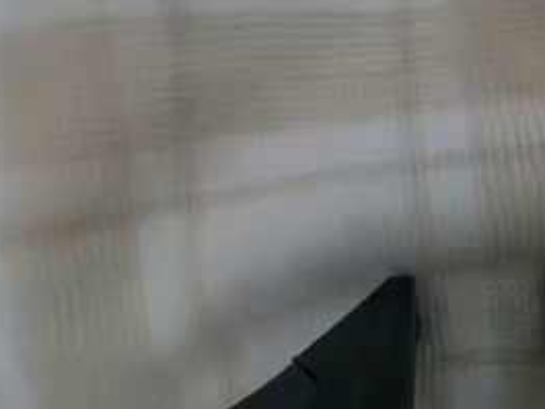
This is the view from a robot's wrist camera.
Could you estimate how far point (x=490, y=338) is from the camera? I'd estimate 0.104 meters.
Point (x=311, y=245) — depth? Point (x=311, y=245) sits about 0.112 meters away.
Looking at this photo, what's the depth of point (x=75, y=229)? 0.127 meters.
